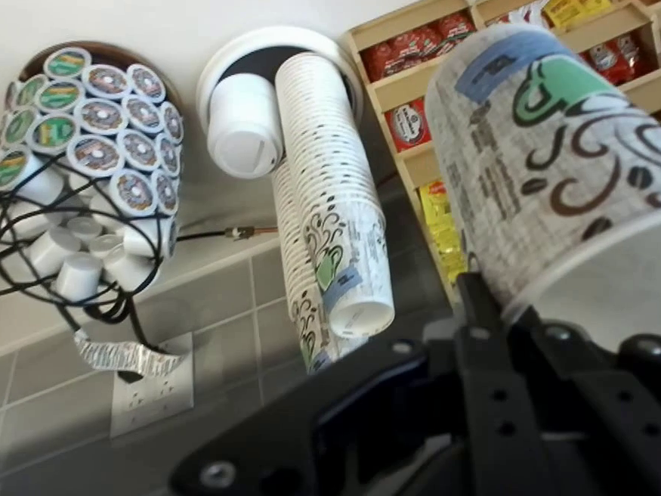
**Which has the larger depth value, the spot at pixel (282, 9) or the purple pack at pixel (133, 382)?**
Not found

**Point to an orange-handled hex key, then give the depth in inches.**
Orange-handled hex key not visible

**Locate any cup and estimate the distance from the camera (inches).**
(560, 128), 5.7 in

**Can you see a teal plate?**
No

